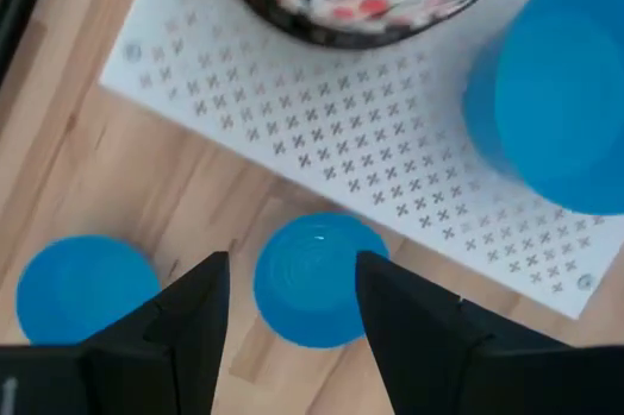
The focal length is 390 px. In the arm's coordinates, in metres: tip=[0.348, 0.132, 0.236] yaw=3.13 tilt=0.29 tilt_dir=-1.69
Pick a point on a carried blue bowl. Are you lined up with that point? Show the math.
Carried blue bowl: at (549, 98)
Where the gripper would land: (263, 208)
Error right in the picture: about 0.156 m
Error up in the picture: about 0.073 m
Picture right, in the arm's axes = (cos(yaw), sin(yaw)) = (cos(3.13), sin(3.13)) = (-1.000, 0.012)
Picture up, in the arm's axes = (-sin(yaw), cos(yaw)) = (-0.012, -1.000)
Move = error right * picture right + error up * picture up = 0.156 * (-1.000, 0.012) + 0.073 * (-0.012, -1.000) = (-0.157, -0.071) m
Goal = tip + move = (0.348, 0.132) + (-0.157, -0.071) = (0.191, 0.061) m
Length of the move = sqrt((-0.157)^2 + (-0.071)^2) = 0.172 m
Lined up (within 0.02 m)? 0.172 >= 0.02, so no
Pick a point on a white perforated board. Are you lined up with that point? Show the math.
White perforated board: at (343, 117)
Where the gripper would land: (263, 208)
Error right in the picture: about 0.040 m
Error up in the picture: about 0.061 m
Picture right, in the arm's axes = (cos(yaw), sin(yaw)) = (cos(3.13), sin(3.13)) = (-1.000, 0.012)
Picture up, in the arm's axes = (-sin(yaw), cos(yaw)) = (-0.012, -1.000)
Move = error right * picture right + error up * picture up = 0.040 * (-1.000, 0.012) + 0.061 * (-0.012, -1.000) = (-0.041, -0.061) m
Goal = tip + move = (0.348, 0.132) + (-0.041, -0.061) = (0.307, 0.071) m
Length of the move = sqrt((-0.041)^2 + (-0.061)^2) = 0.073 m
Lined up (within 0.02 m)? 0.073 >= 0.02, so no
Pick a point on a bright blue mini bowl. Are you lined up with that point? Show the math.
Bright blue mini bowl: at (88, 278)
Where the gripper would land: (263, 208)
Error right in the picture: about -0.160 m
Error up in the picture: about -0.064 m
Picture right, in the arm's axes = (cos(yaw), sin(yaw)) = (cos(3.13), sin(3.13)) = (-1.000, 0.012)
Picture up, in the arm's axes = (-sin(yaw), cos(yaw)) = (-0.012, -1.000)
Move = error right * picture right + error up * picture up = -0.160 * (-1.000, 0.012) + (-0.064) * (-0.012, -1.000) = (0.161, 0.062) m
Goal = tip + move = (0.348, 0.132) + (0.161, 0.062) = (0.509, 0.194) m
Length of the move = sqrt(0.161^2 + 0.062^2) = 0.173 m
Lined up (within 0.02 m)? 0.173 >= 0.02, so no
